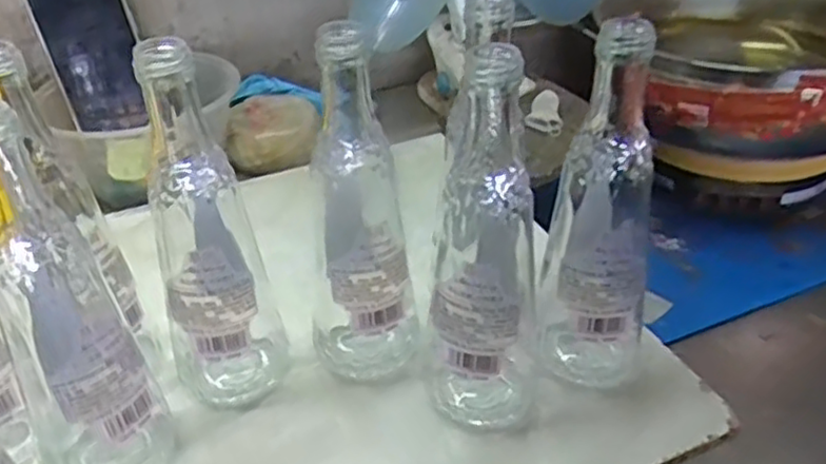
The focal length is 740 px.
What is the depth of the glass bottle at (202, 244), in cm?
40.9
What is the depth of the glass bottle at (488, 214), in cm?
39.0
